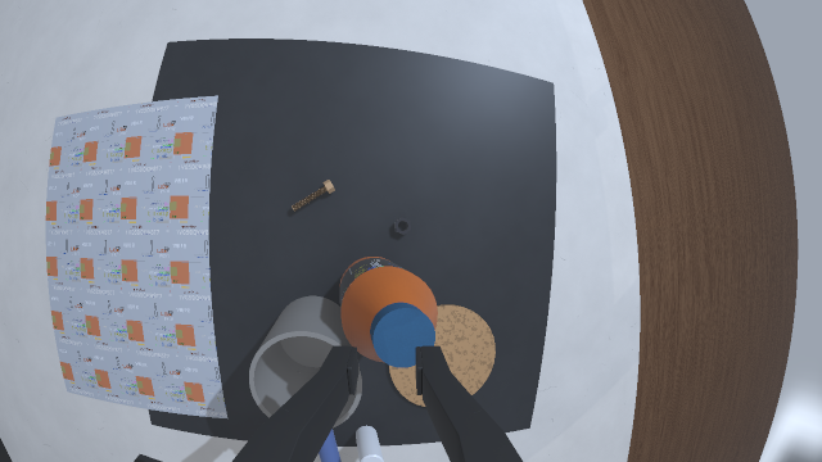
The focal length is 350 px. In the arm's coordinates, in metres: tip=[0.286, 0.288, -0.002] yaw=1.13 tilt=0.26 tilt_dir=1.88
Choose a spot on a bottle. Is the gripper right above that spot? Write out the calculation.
Bottle: at (391, 321)
Spot straight below the gripper: (381, 347)
Gap right in the picture ≈ 0.004 m
Gap up in the picture ≈ 0.012 m
Picture right, in the arm's axes = (cos(yaw), sin(yaw)) = (cos(1.13), sin(1.13)) = (0.427, 0.904)
Picture up, in the arm's axes = (-sin(yaw), cos(yaw)) = (-0.904, 0.427)
Move = gap right * picture right + gap up * picture up = 0.004 * (0.427, 0.904) + 0.012 * (-0.904, 0.427) = (-0.009, 0.009) m
New position = tip + move = (0.286, 0.288) + (-0.009, 0.009) = (0.277, 0.297) m
Distance to move = sqrt((-0.009)^2 + 0.009^2) = 0.013 m
Lined up (within 0.02 m)? 0.013 < 0.02, so yes
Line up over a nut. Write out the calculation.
Nut: at (407, 227)
Spot straight below the gripper: (381, 347)
Gap right in the picture ≈ 0.041 m
Gap up in the picture ≈ 0.056 m
Picture right, in the arm's axes = (cos(yaw), sin(yaw)) = (cos(1.13), sin(1.13)) = (0.427, 0.904)
Picture up, in the arm's axes = (-sin(yaw), cos(yaw)) = (-0.904, 0.427)
Move = gap right * picture right + gap up * picture up = 0.041 * (0.427, 0.904) + 0.056 * (-0.904, 0.427) = (-0.033, 0.061) m
New position = tip + move = (0.286, 0.288) + (-0.033, 0.061) = (0.253, 0.349) m
Distance to move = sqrt((-0.033)^2 + 0.061^2) = 0.069 m
Lined up before moving (within 0.02 m)? 0.069 >= 0.02, so no
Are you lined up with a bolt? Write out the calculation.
Bolt: at (314, 195)
Spot straight below the gripper: (381, 347)
Gap right in the picture ≈ -0.038 m
Gap up in the picture ≈ 0.083 m
Picture right, in the arm's axes = (cos(yaw), sin(yaw)) = (cos(1.13), sin(1.13)) = (0.427, 0.904)
Picture up, in the arm's axes = (-sin(yaw), cos(yaw)) = (-0.904, 0.427)
Move = gap right * picture right + gap up * picture up = -0.038 * (0.427, 0.904) + 0.083 * (-0.904, 0.427) = (-0.091, 0.001) m
New position = tip + move = (0.286, 0.288) + (-0.091, 0.001) = (0.195, 0.289) m
Distance to move = sqrt((-0.091)^2 + 0.001^2) = 0.091 m
Lined up (within 0.02 m)? 0.091 >= 0.02, so no
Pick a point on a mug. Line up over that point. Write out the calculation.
Mug: at (298, 353)
Spot straight below the gripper: (381, 347)
Gap right in the picture ≈ -0.056 m
Gap up in the picture ≈ -0.051 m
Picture right, in the arm's axes = (cos(yaw), sin(yaw)) = (cos(1.13), sin(1.13)) = (0.427, 0.904)
Picture up, in the arm's axes = (-sin(yaw), cos(yaw)) = (-0.904, 0.427)
Move = gap right * picture right + gap up * picture up = -0.056 * (0.427, 0.904) + (-0.051) * (-0.904, 0.427) = (0.022, -0.072) m
New position = tip + move = (0.286, 0.288) + (0.022, -0.072) = (0.308, 0.216) m
Distance to move = sqrt(0.022^2 + (-0.072)^2) = 0.075 m
Lined up before moving (within 0.02 m)? 0.075 >= 0.02, so no
